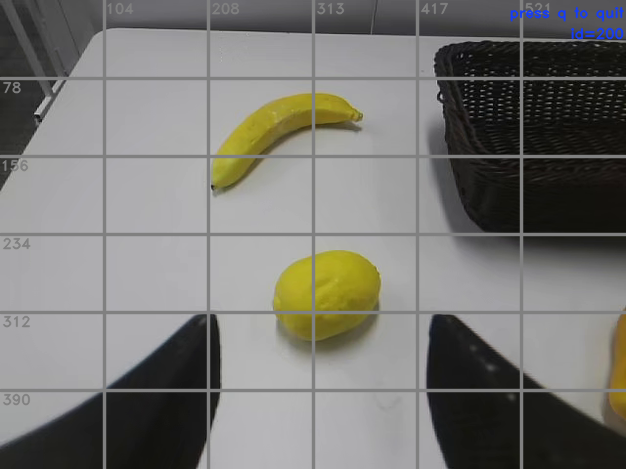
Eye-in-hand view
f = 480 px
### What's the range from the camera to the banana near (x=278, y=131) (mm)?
Approximately 497 millimetres.

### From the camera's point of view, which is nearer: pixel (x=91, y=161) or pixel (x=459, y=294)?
Pixel (x=459, y=294).

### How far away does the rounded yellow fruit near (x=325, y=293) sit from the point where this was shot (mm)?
Maybe 335 millimetres.

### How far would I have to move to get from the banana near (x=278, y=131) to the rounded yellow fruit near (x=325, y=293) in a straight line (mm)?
Somewhere around 221 millimetres.

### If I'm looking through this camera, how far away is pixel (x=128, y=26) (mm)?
About 684 millimetres from the camera.

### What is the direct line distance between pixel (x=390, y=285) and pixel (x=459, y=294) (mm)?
Somewhere around 57 millimetres.

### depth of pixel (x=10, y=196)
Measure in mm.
It's about 463 millimetres away.

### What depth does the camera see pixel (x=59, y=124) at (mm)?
Close to 533 millimetres.

